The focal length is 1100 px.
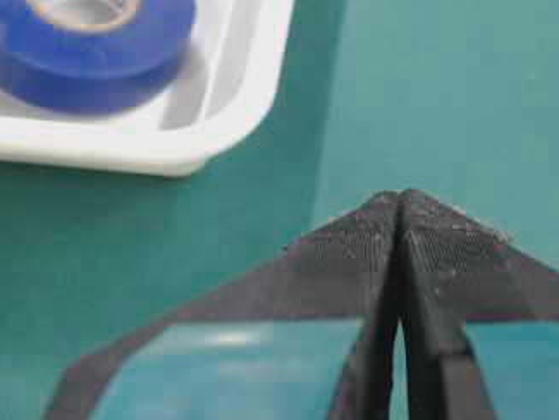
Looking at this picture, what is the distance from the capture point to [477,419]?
0.084m

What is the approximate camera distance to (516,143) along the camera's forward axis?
35.7cm

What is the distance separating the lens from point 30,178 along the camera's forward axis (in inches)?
13.74

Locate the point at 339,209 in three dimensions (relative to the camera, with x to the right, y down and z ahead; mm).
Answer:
(19, 0, 340)

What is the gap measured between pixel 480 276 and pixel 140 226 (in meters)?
0.233

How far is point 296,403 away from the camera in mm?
84

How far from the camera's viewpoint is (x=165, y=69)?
35.7cm

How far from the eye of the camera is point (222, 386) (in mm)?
87

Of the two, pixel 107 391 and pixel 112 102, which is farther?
pixel 112 102

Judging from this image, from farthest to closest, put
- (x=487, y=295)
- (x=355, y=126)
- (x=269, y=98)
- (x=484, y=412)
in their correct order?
(x=355, y=126)
(x=269, y=98)
(x=487, y=295)
(x=484, y=412)

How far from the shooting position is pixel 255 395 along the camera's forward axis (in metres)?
0.086

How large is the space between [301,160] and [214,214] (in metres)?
0.034

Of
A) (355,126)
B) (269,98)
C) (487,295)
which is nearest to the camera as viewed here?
(487,295)

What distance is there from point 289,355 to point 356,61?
0.974 feet

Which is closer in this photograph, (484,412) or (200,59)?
(484,412)

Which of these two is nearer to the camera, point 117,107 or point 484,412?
point 484,412

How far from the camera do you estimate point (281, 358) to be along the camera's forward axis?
0.090m

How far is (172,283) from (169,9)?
9.7 cm

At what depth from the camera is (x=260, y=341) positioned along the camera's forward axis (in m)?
0.093

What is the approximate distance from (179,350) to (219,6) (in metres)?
0.313

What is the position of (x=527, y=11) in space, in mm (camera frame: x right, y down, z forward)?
(90, -73, 394)

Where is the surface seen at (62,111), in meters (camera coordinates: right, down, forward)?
(-0.069, -0.032, 0.356)
